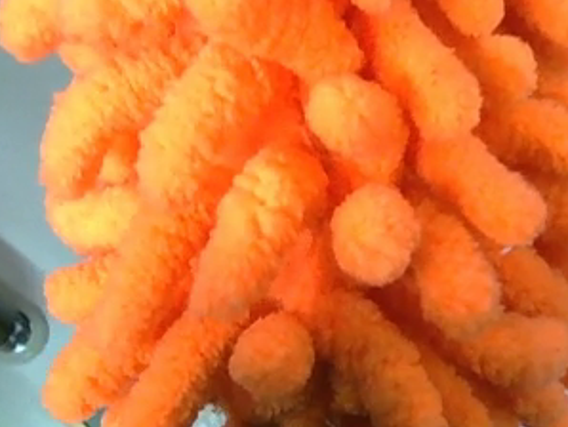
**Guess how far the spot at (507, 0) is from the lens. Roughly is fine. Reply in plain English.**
The spot at (507, 0) appears at a camera distance of 9 centimetres.

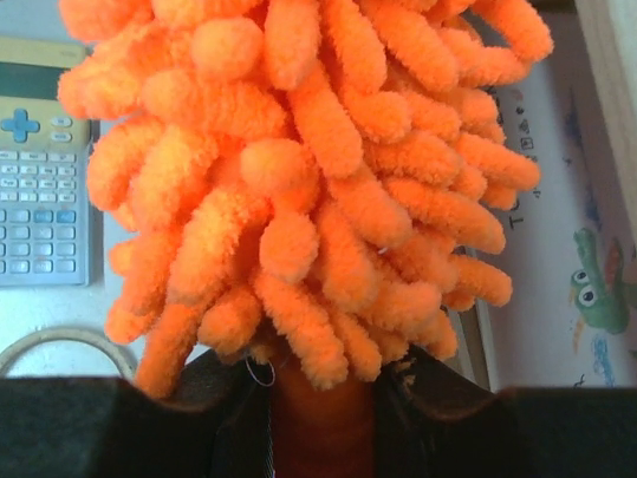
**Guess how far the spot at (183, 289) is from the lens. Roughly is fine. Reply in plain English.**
The spot at (183, 289) appears at a camera distance of 8 centimetres.

